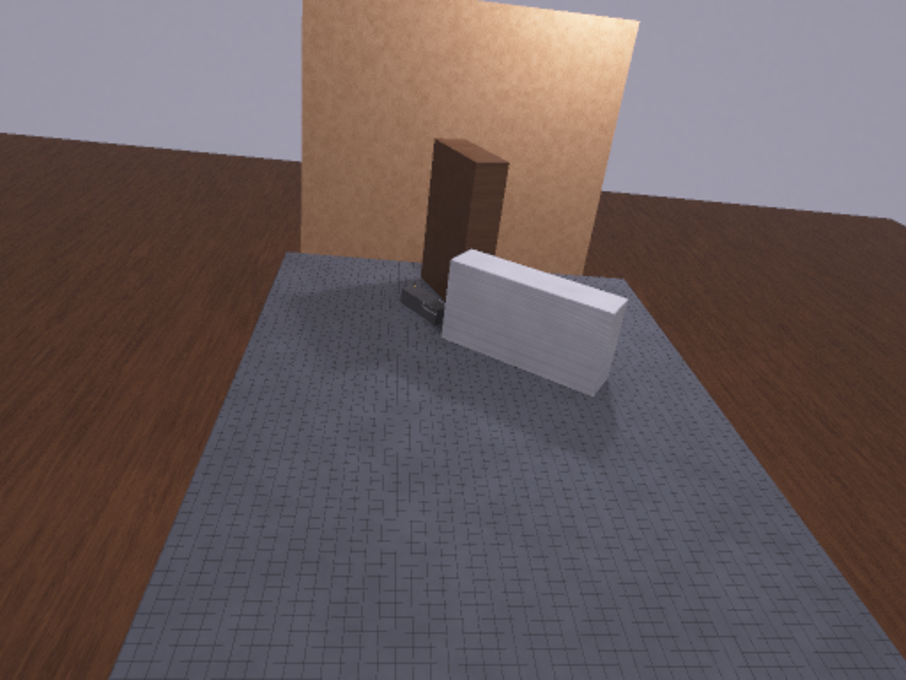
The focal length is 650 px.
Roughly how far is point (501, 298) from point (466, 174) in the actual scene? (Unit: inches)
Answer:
8.5
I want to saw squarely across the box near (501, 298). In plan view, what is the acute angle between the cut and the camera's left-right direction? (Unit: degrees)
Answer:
63
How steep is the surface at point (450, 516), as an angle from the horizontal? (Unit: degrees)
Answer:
0
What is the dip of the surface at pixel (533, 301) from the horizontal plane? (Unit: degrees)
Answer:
90
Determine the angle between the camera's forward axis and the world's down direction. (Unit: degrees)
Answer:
62
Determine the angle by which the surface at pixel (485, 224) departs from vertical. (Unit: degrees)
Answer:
0
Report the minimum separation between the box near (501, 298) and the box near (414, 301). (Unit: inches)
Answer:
0.8
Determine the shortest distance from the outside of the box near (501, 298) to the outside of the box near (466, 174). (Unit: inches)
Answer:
1.5
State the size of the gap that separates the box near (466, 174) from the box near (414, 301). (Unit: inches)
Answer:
1.2
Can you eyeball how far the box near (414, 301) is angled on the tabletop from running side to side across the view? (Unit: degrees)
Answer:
50
